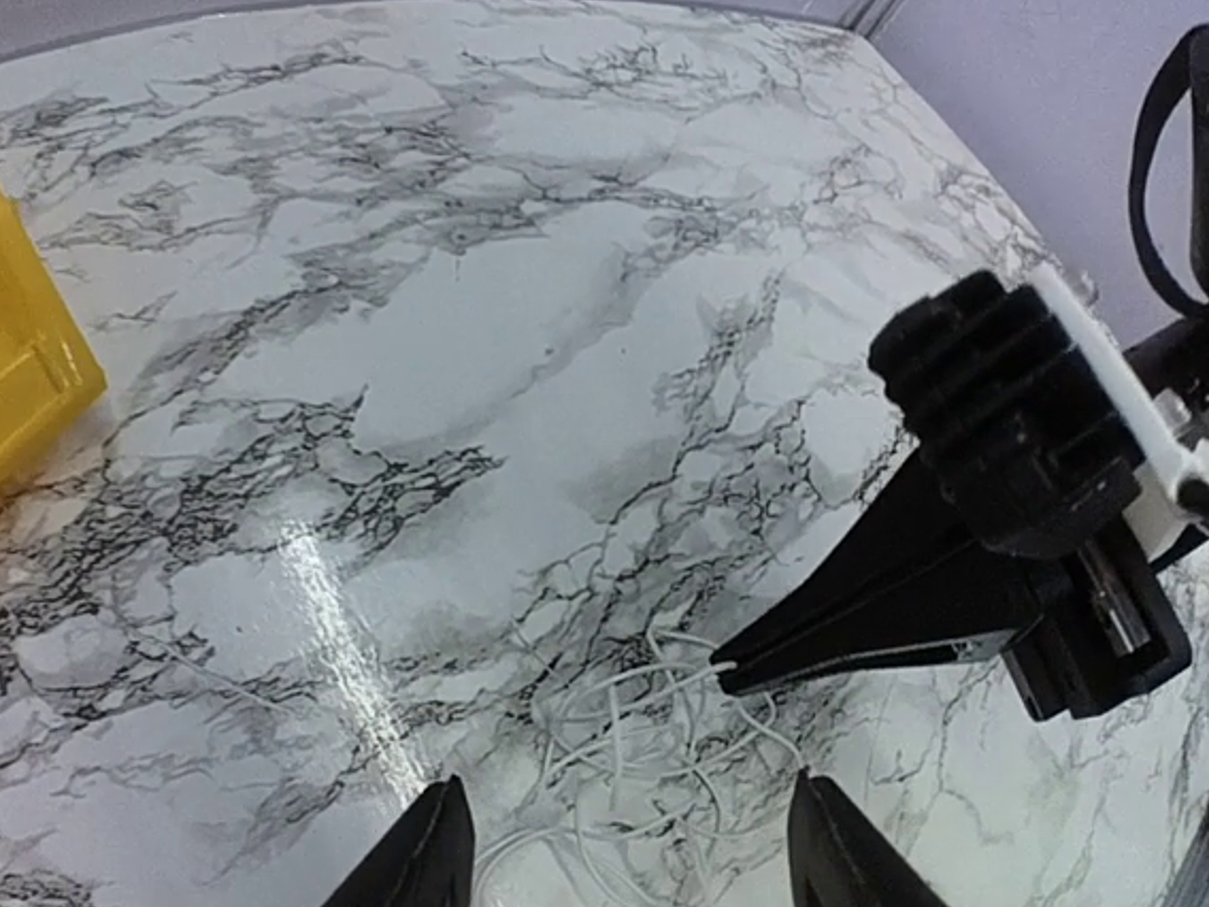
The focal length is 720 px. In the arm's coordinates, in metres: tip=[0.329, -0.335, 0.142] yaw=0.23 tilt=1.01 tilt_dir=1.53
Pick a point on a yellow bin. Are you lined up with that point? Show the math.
Yellow bin: at (18, 373)
Going straight down, the gripper lands at: (470, 817)
Error right in the picture ≈ -0.162 m
Error up in the picture ≈ 0.102 m
Picture right, in the arm's axes = (cos(yaw), sin(yaw)) = (cos(0.23), sin(0.23)) = (0.974, 0.228)
Picture up, in the arm's axes = (-sin(yaw), cos(yaw)) = (-0.228, 0.974)
Move = error right · picture right + error up · picture up = -0.162 · (0.974, 0.228) + 0.102 · (-0.228, 0.974) = (-0.181, 0.062) m
Target = tip + move = (0.329, -0.335) + (-0.181, 0.062) = (0.148, -0.273) m
Distance to move = √((-0.181)² + 0.062²) = 0.191 m
Lined up (within 0.02 m)? 0.191 ≥ 0.02, so no
